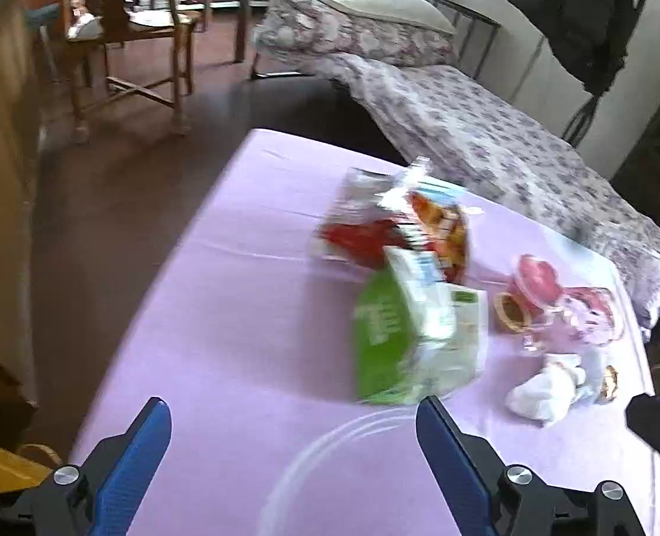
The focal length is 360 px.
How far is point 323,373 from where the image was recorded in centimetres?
20.3

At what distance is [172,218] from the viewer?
0.919 meters

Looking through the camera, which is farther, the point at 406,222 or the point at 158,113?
the point at 158,113

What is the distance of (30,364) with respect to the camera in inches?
21.80

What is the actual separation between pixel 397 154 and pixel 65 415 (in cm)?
136.5

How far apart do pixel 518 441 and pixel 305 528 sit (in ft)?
0.493

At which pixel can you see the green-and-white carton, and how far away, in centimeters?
[411, 334], 17.2 centimeters

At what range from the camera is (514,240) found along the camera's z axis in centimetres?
33.5

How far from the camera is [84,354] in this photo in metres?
0.627

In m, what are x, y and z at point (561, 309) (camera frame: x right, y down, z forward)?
(0.189, 0.028, 0.248)

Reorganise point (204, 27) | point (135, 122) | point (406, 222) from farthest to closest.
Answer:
point (204, 27)
point (135, 122)
point (406, 222)

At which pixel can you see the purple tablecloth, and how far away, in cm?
[234, 329], 20.8 cm

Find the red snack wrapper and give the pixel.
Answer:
[381,240]

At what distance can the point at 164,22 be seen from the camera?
89.2 centimetres

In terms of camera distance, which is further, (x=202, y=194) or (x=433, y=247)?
(x=202, y=194)

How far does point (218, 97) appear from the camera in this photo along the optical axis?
1430mm

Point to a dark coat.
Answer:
(581, 6)

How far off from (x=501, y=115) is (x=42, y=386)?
1.638 m

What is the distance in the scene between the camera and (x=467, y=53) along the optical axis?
5.172 feet

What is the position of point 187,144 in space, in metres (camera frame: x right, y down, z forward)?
(-0.492, -0.451, 1.158)

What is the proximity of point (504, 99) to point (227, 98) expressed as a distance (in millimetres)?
1299
